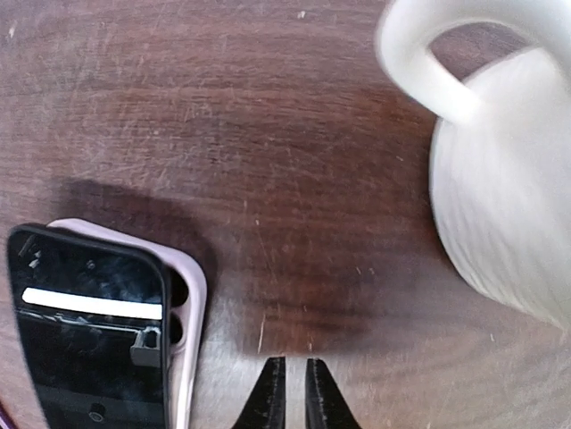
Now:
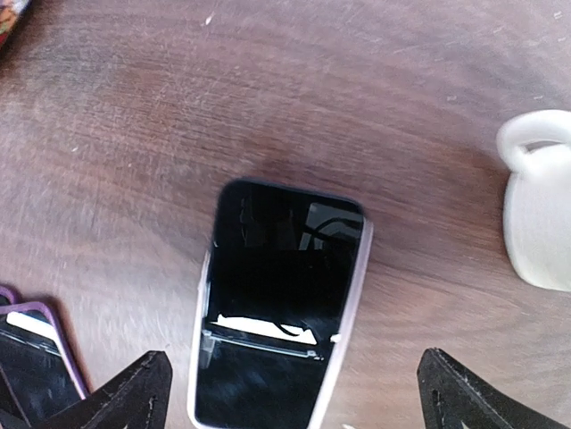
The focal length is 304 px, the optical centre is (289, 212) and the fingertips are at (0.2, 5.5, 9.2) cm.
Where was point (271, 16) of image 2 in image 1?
[59, 1]
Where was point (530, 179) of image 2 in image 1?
[456, 121]
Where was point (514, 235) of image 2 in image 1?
[439, 219]
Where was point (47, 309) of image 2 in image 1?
out of view
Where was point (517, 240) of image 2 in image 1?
[442, 227]
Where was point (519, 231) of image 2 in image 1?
[441, 210]
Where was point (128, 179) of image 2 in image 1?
out of view
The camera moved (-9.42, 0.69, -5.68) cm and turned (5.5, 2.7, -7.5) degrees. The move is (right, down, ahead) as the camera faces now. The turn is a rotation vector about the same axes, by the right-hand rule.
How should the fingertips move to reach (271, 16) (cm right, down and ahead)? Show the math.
Same point in image 1: (59, 1)
Lens distortion: too large to triangulate
Estimated depth ≈ 15.8 cm
Right of the camera ≈ -1.1 cm
Down from the camera ≈ -11.9 cm
From the fingertips = (right, down, depth) - fingertips = (-1.1, -11.9, 15.8) - (0.2, 5.5, 9.2) = (-1.3, -17.4, 6.6) cm
Between the fingers? no
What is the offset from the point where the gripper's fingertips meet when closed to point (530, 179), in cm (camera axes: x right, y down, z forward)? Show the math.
Same point in image 1: (456, 121)
Lens distortion: too large to triangulate
Estimated depth ≈ 14.6 cm
Right of the camera ≈ 14.9 cm
Down from the camera ≈ -2.1 cm
From the fingertips = (right, down, depth) - fingertips = (14.9, -2.1, 14.6) - (0.2, 5.5, 9.2) = (14.7, -7.6, 5.4) cm
Between the fingers? no
